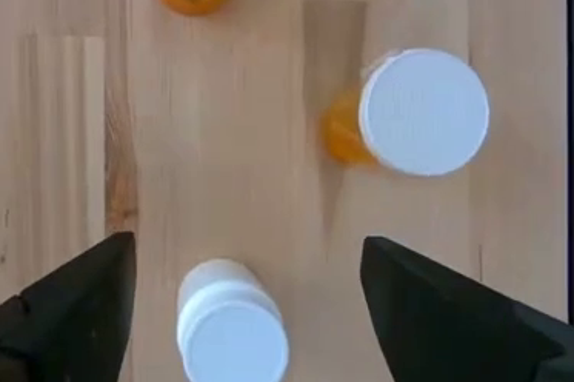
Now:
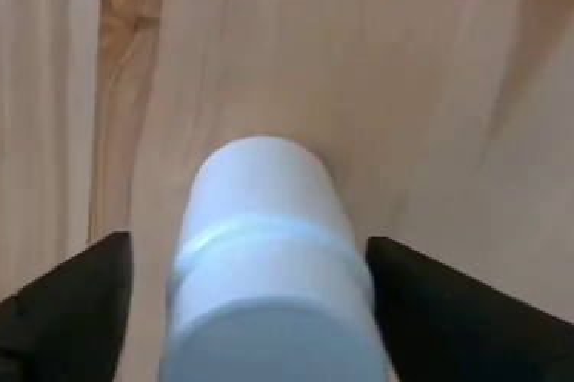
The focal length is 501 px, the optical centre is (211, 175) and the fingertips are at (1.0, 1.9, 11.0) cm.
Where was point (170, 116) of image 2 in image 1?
[150, 261]
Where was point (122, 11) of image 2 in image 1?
[117, 208]
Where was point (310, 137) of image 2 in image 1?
[235, 258]
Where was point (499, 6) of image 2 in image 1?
[308, 179]
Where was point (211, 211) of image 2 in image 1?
[188, 293]
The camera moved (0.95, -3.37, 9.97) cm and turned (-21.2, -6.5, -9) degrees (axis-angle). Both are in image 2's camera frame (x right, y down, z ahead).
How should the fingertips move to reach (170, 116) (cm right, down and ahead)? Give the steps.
Match in image 1: (150, 261)
Lens distortion: small
Without the rotation = (150, 261) rotated by (21.2, 6.5, 9) degrees = (209, 68)
Disparity in y = 68 - 116 = -48 px
Pixels from centre = 68 - 175 = -107 px
Depth = (focal length · move down - pixels from centre · move ahead) / disparity = (501 · (-3.37) - (-107) · 9.97) / (-48) = (-1688.37 - (-1066.79)) / (-48) = -621.58 / (-48) = 12.9 cm
Right of the camera = (x - centre x) · depth / focal length = (170 - 211) · 12.9 / 501 = -1.1 cm
Down from the camera = (y - centre y) · depth / focal length = (116 - 175) · 12.9 / 501 = -1.5 cm
Offset = (right, down, depth) - fingertips = (-1.1, -1.5, 12.9) - (1.0, 1.9, 11.0) = (-2.1, -3.4, 1.9) cm
Between the fingers? no
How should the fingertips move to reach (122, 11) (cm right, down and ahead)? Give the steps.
Match in image 1: (117, 208)
Lens distortion: small
Without the rotation = (117, 208) rotated by (21.2, 6.5, 9) degrees = (183, 8)
Disparity in x = 183 - 122 = 61 px
Pixels from centre = 183 - 211 = -28 px
Depth = (focal length · move right - pixels from centre · move ahead) / disparity = (501 · 0.95 - (-28) · 9.97) / 61 = (475.95 - (-279.16)) / 61 = 755.11 / 61 = 12.4 cm
Right of the camera = (x - centre x) · depth / focal length = (122 - 211) · 12.4 / 501 = -2.2 cm
Down from the camera = (y - centre y) · depth / focal length = (11 - 175) · 12.4 / 501 = -4.1 cm
Offset = (right, down, depth) - fingertips = (-2.2, -4.1, 12.4) - (1.0, 1.9, 11.0) = (-3.2, -6.0, 1.4) cm
Between the fingers? no
